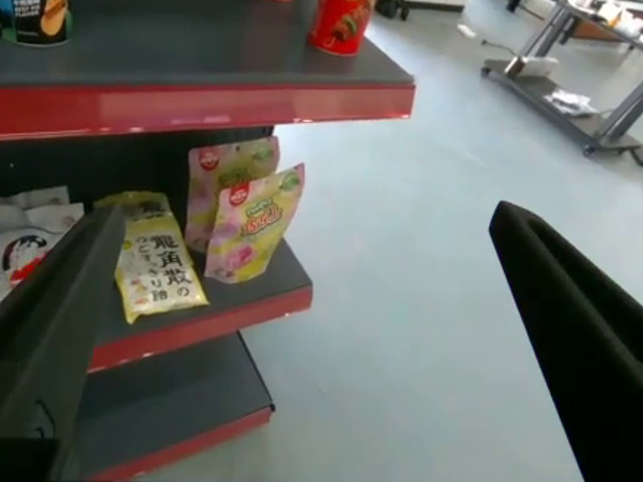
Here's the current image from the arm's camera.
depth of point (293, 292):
88 cm.
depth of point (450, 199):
224 cm.
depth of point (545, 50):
351 cm.
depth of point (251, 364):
121 cm.
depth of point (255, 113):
48 cm.
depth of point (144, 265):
77 cm.
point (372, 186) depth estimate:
211 cm.
